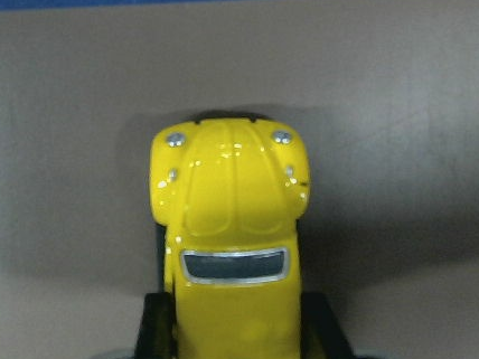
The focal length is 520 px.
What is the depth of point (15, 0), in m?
0.17
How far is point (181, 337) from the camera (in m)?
0.14
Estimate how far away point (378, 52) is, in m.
0.17
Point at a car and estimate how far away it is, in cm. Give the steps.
Pixel: (227, 176)
Opposite edges: (163, 258), (298, 258)
Span in pixels = 298 − 163 = 135 px
Real span ≈ 3.8 cm
Distance from the camera = focal length × real span ÷ span in pixels = 520 × 3.8 ÷ 135 = 14.6 cm
